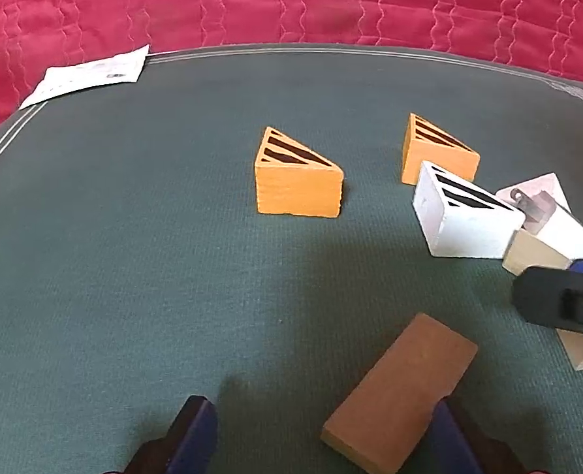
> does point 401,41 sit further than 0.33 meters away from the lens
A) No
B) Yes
B
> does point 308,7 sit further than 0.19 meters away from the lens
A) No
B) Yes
B
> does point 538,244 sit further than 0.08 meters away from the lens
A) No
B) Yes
B
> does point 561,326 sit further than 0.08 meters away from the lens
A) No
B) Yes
B
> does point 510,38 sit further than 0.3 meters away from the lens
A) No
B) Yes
B
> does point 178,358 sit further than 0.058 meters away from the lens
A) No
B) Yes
B
